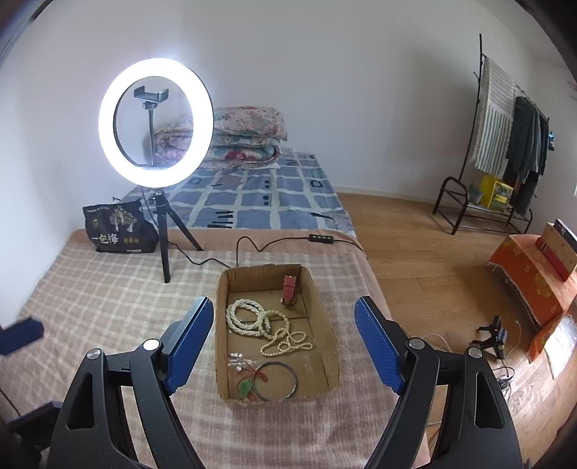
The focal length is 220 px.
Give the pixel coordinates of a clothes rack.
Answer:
(505, 144)

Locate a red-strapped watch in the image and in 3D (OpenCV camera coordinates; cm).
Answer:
(289, 285), at (1.1, 8.2, 39.3)

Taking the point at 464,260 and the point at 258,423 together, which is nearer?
the point at 258,423

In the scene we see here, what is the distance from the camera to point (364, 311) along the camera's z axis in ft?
0.33

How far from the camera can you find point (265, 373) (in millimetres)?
302

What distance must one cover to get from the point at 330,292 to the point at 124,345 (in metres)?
0.44

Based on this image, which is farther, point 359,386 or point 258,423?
point 359,386

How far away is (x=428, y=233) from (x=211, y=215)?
138.8 centimetres

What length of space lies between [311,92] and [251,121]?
2.126 ft

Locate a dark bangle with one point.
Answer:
[276,381]

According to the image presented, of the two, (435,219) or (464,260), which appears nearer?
(464,260)

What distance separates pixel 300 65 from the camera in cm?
115.9

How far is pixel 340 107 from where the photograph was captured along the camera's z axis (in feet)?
4.39

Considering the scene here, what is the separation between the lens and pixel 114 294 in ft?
1.29

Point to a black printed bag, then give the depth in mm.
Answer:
(117,226), 478 mm

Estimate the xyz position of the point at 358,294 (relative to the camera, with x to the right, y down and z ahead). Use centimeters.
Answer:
(16.0, 11.6, 44.8)

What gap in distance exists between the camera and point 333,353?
0.30 m

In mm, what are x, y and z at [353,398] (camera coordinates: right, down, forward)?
(110, 251, 272)

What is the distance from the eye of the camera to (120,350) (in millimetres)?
294

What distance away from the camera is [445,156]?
1473 millimetres

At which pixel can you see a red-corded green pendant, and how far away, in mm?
(247, 388), 277 mm

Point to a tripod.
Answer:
(162, 219)

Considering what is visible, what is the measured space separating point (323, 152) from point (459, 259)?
4.023 ft
